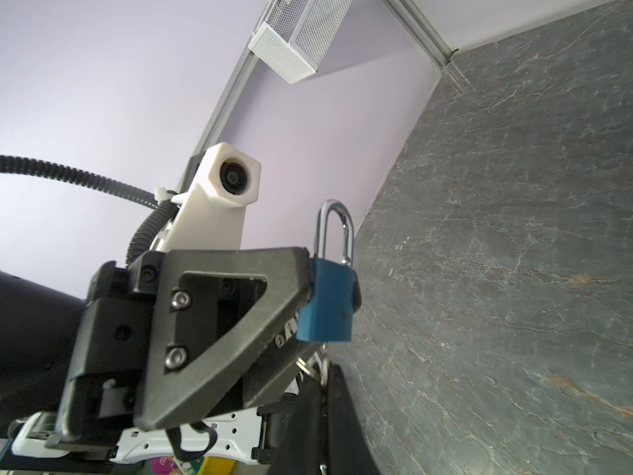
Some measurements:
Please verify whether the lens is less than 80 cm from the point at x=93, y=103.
Yes.
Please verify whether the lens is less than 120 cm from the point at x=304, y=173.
Yes.
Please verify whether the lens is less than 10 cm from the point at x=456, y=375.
No.
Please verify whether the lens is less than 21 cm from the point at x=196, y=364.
Yes.
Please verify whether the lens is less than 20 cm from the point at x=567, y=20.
No.
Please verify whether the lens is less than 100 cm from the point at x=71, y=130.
Yes.
